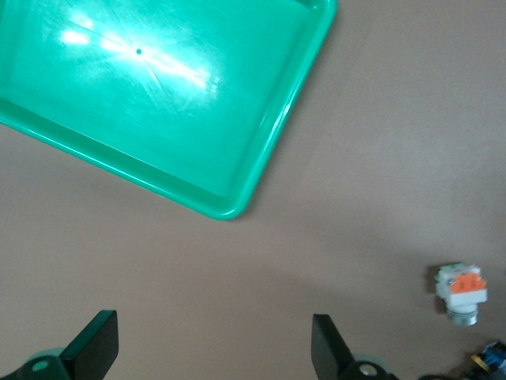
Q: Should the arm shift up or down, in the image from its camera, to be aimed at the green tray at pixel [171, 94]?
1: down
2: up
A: 2
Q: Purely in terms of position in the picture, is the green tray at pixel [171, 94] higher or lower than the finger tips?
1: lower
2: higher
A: 2
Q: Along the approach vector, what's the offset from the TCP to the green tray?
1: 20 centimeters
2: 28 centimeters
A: 1
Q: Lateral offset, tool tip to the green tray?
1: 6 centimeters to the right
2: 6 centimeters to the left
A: 2
